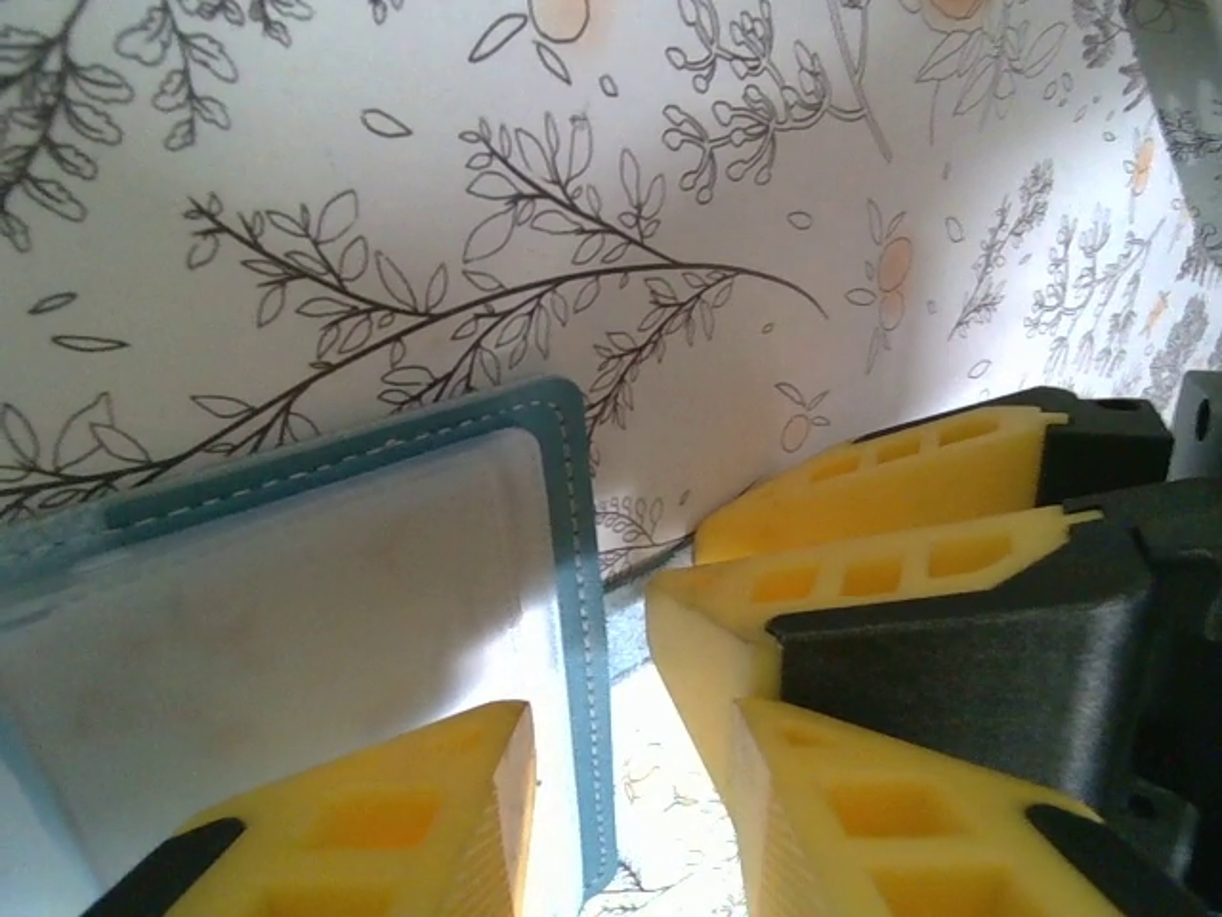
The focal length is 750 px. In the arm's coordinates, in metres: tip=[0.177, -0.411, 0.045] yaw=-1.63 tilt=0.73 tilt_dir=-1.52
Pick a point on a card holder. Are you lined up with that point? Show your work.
Card holder: pixel (569, 574)
Where the gripper would land if lowered vertically: (517, 643)
Offset right in the picture ≈ 0.012 m
Offset up in the picture ≈ 0.007 m
Picture right, in the arm's axes = (cos(yaw), sin(yaw)) = (cos(-1.63), sin(-1.63)) = (-0.059, -0.998)
Picture up, in the arm's axes = (-sin(yaw), cos(yaw)) = (0.998, -0.059)
Move = offset right · picture right + offset up · picture up = 0.012 · (-0.059, -0.998) + 0.007 · (0.998, -0.059) = (0.006, -0.012) m
New position = tip + move = (0.177, -0.411) + (0.006, -0.012) = (0.183, -0.423) m
Length of the move = √(0.006² + (-0.012)²) = 0.013 m
Lined up (within 0.02 m)? 0.013 < 0.02, so yes
